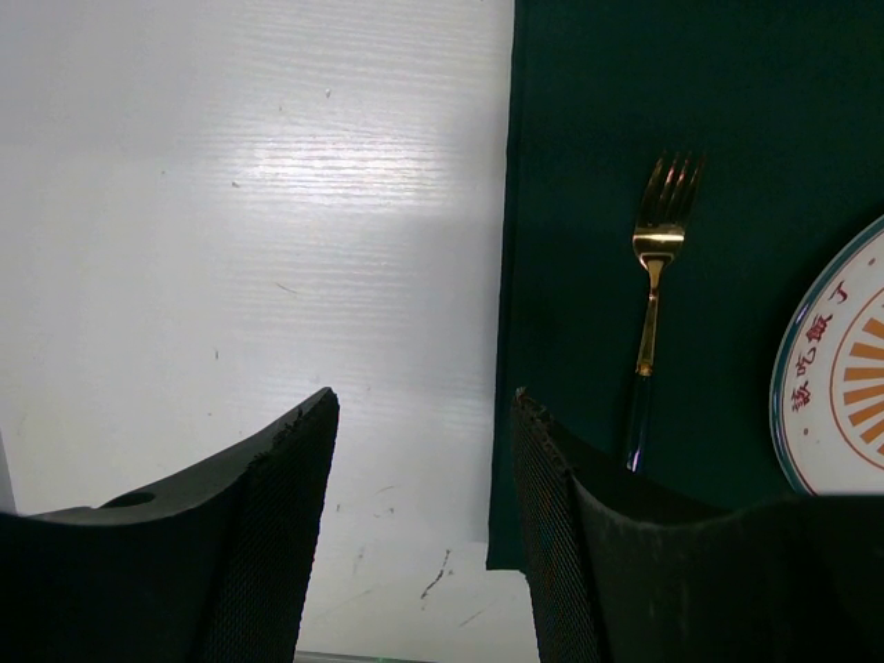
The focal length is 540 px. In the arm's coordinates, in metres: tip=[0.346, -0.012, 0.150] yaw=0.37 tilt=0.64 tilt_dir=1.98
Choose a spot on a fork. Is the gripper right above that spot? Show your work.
Fork: pixel (649, 304)
Spot straight below the gripper: (439, 305)
Error right in the image ≈ 0.105 m
Error up in the image ≈ 0.004 m
Image right, in the arm's axes = (cos(yaw), sin(yaw)) = (cos(0.37), sin(0.37)) = (0.932, 0.362)
Image up, in the arm's axes = (-sin(yaw), cos(yaw)) = (-0.362, 0.932)
Move = error right * image right + error up * image up = 0.105 * (0.932, 0.362) + 0.004 * (-0.362, 0.932) = (0.096, 0.042) m
Goal = tip + move = (0.346, -0.012) + (0.096, 0.042) = (0.442, 0.030) m
Length of the move = sqrt(0.096^2 + 0.042^2) = 0.105 m
Lined up (within 0.02 m)? 0.105 >= 0.02, so no
